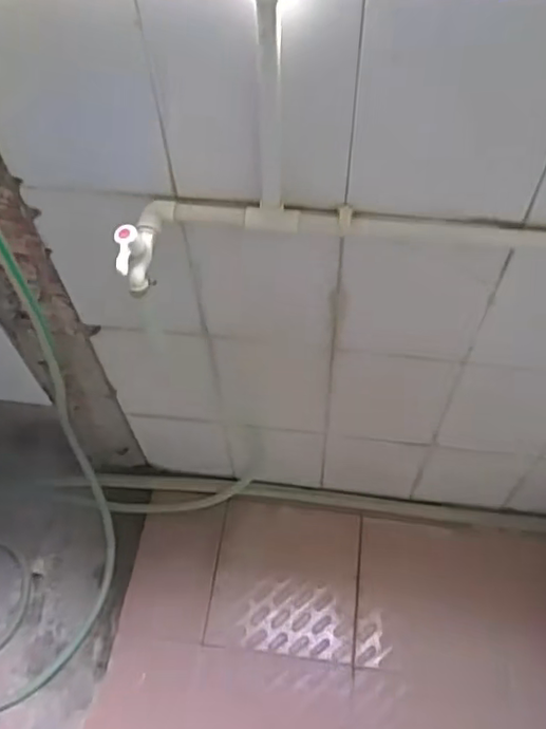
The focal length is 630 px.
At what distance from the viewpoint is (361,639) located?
4.375 feet

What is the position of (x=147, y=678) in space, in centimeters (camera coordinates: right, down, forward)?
(-25.1, 62.4, 133.4)

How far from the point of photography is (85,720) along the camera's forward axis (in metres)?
1.28

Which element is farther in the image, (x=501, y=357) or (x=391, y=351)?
(x=391, y=351)

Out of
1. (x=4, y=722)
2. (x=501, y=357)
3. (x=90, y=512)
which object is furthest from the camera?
(x=90, y=512)

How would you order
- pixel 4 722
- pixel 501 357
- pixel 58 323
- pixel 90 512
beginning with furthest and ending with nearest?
pixel 90 512 → pixel 4 722 → pixel 58 323 → pixel 501 357

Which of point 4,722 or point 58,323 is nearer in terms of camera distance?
point 58,323

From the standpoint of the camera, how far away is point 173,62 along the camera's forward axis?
68.9 cm

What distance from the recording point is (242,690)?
1327 millimetres

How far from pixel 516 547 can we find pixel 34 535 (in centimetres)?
106.7

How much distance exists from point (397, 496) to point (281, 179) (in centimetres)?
96.3

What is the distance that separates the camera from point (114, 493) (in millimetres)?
1466

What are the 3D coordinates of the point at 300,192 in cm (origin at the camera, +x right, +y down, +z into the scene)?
(3.1, -19.4, 69.9)

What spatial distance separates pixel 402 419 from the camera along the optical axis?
47.40 inches

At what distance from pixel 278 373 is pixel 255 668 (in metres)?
0.64

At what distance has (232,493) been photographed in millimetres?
1475

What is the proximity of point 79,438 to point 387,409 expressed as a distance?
0.68 meters

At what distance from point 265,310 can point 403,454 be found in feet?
1.63

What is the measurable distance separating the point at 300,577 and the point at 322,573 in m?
0.05

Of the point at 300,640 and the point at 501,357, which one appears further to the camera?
the point at 300,640

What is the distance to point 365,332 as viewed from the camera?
1097 millimetres

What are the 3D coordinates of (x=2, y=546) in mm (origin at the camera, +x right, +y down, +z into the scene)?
(-593, 395, 1442)

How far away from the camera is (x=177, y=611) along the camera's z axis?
1.39 m
